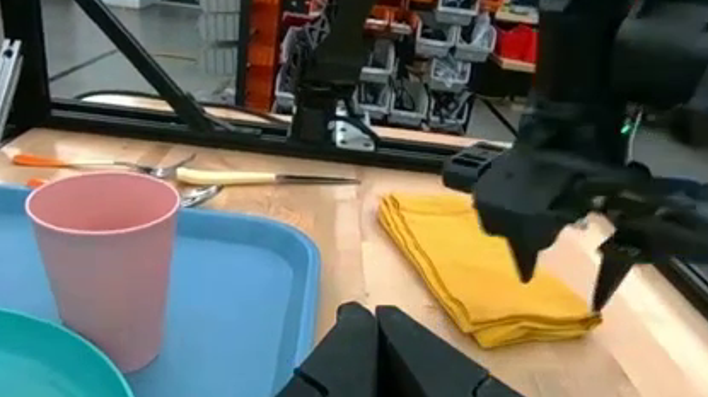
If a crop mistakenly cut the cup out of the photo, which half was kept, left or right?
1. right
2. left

1

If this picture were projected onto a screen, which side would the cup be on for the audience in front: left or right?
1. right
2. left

2

